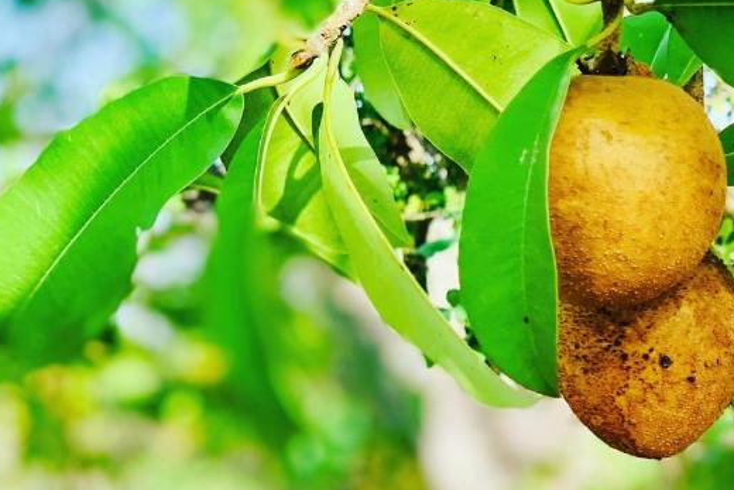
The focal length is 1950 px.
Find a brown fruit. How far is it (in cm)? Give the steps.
Location: (631, 188)
Endpoints: (623, 304), (642, 78)
Size in the image = sqrt((642 - 623)^2 + (304 - 78)^2) = 227 px
Physical size ≈ 5.1 cm
Depth = focal length * physical size / size in the image = 1950 * 5.1 / 227 = 43.8 cm
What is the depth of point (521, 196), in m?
0.411
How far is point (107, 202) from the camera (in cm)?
45.6
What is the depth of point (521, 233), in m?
0.410
